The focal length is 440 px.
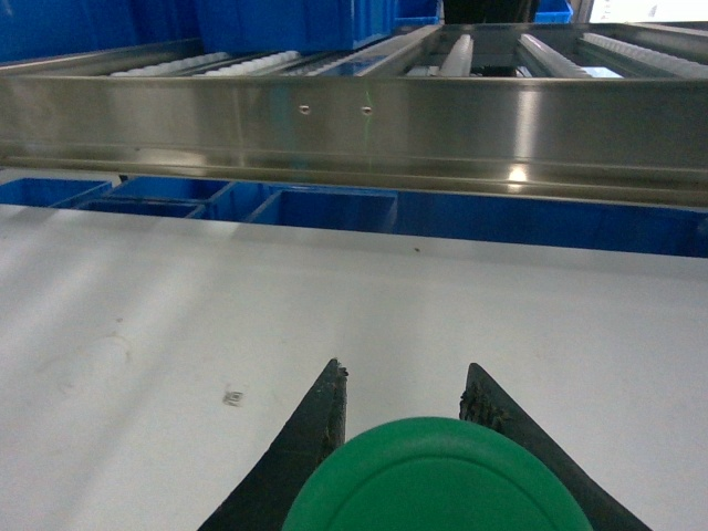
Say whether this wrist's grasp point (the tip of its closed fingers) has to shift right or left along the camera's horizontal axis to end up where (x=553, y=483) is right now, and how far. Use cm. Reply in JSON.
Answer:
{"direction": "right", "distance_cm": 1.8}

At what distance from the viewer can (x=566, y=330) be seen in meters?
0.380

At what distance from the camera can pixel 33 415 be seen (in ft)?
1.130

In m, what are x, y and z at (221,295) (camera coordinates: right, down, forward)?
(-0.140, 0.020, 0.441)

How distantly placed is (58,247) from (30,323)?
0.135 m

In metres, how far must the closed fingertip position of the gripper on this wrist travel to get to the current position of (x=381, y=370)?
0.264

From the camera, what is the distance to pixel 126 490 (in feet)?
0.969

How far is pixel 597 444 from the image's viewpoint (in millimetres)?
301

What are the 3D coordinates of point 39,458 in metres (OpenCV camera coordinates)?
(-0.232, 0.131, 0.317)

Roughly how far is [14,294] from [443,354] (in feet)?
1.459

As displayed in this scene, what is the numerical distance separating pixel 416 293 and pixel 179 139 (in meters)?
0.280

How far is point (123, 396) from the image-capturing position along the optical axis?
0.354m

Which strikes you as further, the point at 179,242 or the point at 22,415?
the point at 179,242

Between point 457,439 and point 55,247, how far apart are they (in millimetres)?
601

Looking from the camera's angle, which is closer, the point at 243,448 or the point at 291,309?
the point at 243,448

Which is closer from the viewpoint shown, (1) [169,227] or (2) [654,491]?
(2) [654,491]

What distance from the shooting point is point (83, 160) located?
48.5 cm

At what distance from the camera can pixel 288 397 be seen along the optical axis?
34.4cm

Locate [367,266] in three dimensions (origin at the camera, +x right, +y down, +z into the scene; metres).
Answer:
(0.005, -0.010, 0.461)

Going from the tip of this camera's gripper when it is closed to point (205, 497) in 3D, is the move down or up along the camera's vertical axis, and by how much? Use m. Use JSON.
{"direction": "down", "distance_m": 0.123}

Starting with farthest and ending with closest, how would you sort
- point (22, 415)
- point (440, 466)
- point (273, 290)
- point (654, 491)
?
point (273, 290)
point (22, 415)
point (654, 491)
point (440, 466)

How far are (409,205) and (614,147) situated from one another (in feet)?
1.367

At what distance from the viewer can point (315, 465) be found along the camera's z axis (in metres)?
0.070

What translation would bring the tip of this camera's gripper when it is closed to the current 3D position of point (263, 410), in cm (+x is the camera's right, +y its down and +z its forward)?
(-8.4, 8.0, 23.5)

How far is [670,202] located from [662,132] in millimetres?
66

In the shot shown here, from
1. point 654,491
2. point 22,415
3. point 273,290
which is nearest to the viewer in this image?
point 654,491

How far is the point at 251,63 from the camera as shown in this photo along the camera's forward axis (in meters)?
0.672
